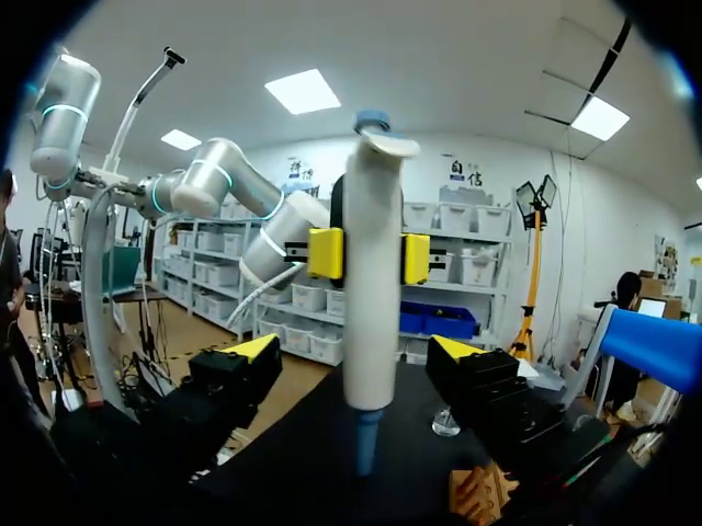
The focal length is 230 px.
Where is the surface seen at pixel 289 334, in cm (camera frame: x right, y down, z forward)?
(-63.8, 75.6, 206.2)

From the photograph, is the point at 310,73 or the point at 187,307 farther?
the point at 187,307

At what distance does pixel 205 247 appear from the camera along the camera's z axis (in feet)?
8.490

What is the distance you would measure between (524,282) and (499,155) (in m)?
1.419

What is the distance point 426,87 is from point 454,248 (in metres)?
1.545

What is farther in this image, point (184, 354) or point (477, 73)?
point (184, 354)

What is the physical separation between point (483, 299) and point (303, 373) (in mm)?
1871

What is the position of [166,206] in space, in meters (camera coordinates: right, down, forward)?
(-0.522, -0.136, 0.469)

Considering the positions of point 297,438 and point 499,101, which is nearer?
point 297,438

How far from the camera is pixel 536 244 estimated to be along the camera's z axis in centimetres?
141.5

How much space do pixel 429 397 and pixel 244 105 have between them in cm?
299.8

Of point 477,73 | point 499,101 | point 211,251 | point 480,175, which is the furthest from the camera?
point 211,251

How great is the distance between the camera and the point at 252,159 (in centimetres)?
311.7

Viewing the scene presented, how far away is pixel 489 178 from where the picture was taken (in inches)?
82.52

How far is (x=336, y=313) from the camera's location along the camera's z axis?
80.73 inches

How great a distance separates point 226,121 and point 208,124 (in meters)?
0.322

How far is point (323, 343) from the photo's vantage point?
1931 mm

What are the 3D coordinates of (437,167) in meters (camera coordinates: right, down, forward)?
(0.884, -0.965, 2.284)

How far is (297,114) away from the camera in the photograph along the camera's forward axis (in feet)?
7.508

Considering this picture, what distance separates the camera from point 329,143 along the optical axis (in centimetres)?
272.0

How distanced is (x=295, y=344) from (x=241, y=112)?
272.6 cm

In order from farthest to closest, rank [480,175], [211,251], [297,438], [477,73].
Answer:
[211,251] → [480,175] → [477,73] → [297,438]

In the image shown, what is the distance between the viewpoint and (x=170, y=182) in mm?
436
